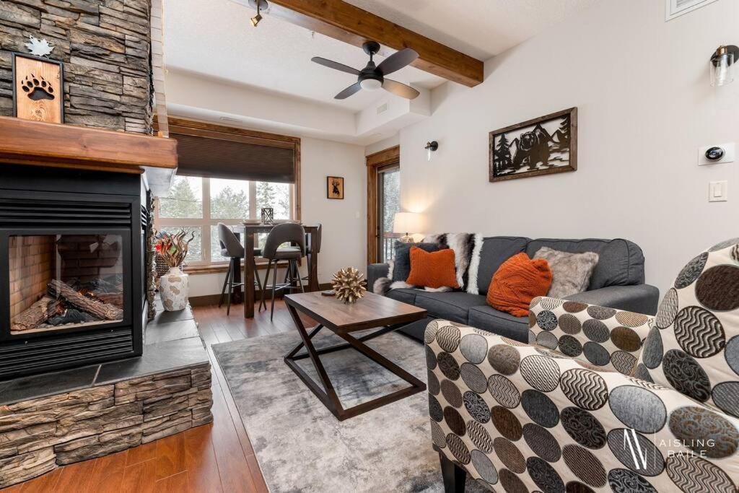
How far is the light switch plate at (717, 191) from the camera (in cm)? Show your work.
Edge pixels: (717, 181), (717, 202)
True size ≈ 12.7 cm
Size in the image = 202 - 181 = 21 px
Focal length ≈ 330 px
Distance = focal length * true size / size in the image = 330 * 12.7 / 21 = 199.6 cm
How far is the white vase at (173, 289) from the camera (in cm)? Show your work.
Edge pixels: (173, 267), (173, 311)
True size ≈ 37.3 cm
Size in the image = 311 - 267 = 44 px
Distance = focal length * true size / size in the image = 330 * 37.3 / 44 = 279.7 cm
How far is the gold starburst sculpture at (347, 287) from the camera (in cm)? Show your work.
Edge pixels: (349, 266), (349, 303)
True size ≈ 24.3 cm
Size in the image = 303 - 266 = 37 px
Distance = focal length * true size / size in the image = 330 * 24.3 / 37 = 216.7 cm
